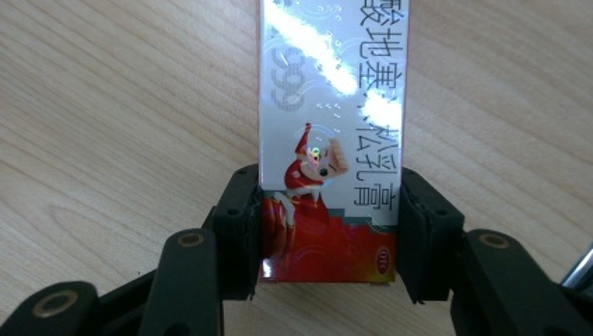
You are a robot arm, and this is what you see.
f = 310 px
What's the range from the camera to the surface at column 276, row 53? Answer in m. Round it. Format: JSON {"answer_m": 0.08}
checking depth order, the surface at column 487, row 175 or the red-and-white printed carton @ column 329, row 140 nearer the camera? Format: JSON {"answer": "red-and-white printed carton @ column 329, row 140"}
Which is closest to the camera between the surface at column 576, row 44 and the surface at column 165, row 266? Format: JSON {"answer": "surface at column 165, row 266"}
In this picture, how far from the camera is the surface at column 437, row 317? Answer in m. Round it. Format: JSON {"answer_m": 0.12}
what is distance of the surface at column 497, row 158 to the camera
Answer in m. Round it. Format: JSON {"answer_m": 0.11}
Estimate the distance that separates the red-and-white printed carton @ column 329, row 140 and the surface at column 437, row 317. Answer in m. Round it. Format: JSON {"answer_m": 0.09}
